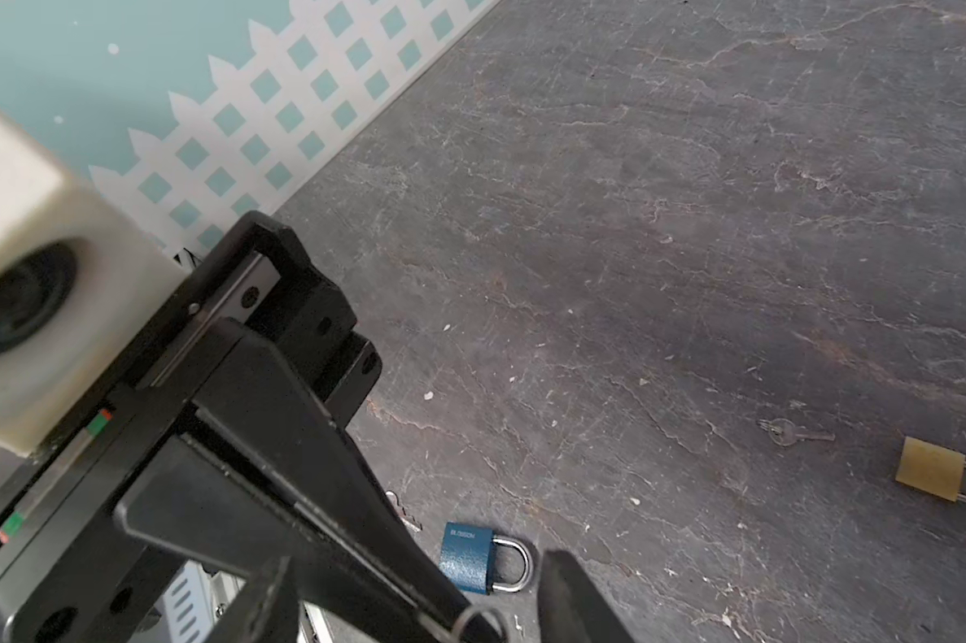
Assume the brass padlock near (933, 467) stays where it is. Does the gripper need to move right to align with it? Answer in JSON. -> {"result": true}
Would translating the gripper in the image's +x direction increase its horizontal distance from the blue padlock near (467, 540)? Answer in JSON. -> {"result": false}
Answer right or left: where is the small silver key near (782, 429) relative to the brass padlock near (933, 467) in the photo? Answer in JSON. -> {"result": "left"}
Up or down: where is the small silver key in the image relative to the blue padlock near (467, 540)? Answer in JSON. -> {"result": "up"}
